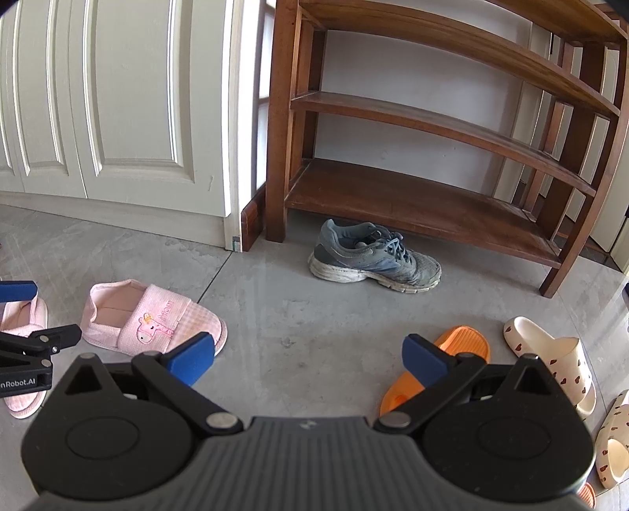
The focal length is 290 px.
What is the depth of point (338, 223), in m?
0.592
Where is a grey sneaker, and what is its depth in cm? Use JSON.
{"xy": [363, 250], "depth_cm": 46.8}
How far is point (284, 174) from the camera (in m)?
0.515
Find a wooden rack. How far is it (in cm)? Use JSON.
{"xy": [304, 181], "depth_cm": 62.5}
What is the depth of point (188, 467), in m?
0.040
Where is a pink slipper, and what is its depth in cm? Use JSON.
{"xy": [132, 318], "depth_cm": 33.4}
